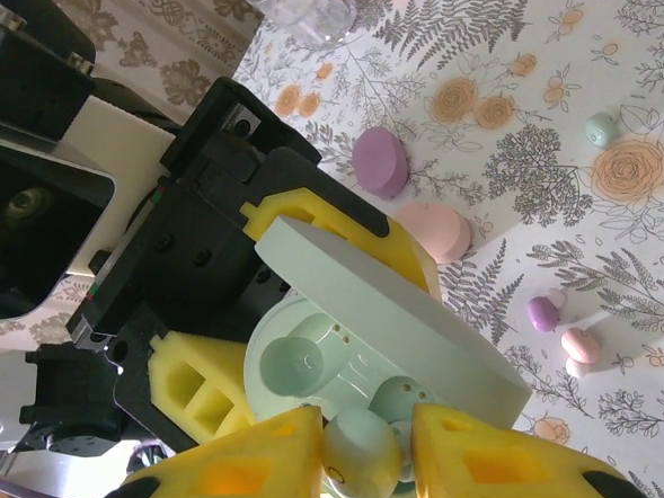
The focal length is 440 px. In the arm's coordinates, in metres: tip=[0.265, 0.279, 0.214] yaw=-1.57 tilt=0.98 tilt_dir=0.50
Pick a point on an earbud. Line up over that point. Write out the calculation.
Earbud: pixel (361, 456)
Going straight down, the gripper lands at: (369, 426)
Error right in the image ≈ 0.005 m
Error up in the image ≈ -0.005 m
Image right, in the arm's axes = (cos(yaw), sin(yaw)) = (cos(-1.57), sin(-1.57)) = (0.001, -1.000)
Image up, in the arm's axes = (-sin(yaw), cos(yaw)) = (1.000, 0.001)
Move = error right × image right + error up × image up = 0.005 × (0.001, -1.000) + (-0.005) × (1.000, 0.001) = (-0.005, -0.005) m
Target = tip + move = (0.265, 0.279) + (-0.005, -0.005) = (0.260, 0.274) m
Length of the move = √((-0.005)² + (-0.005)²) = 0.007 m
Lined up already (within 0.02 m)? 0.007 < 0.02, so yes
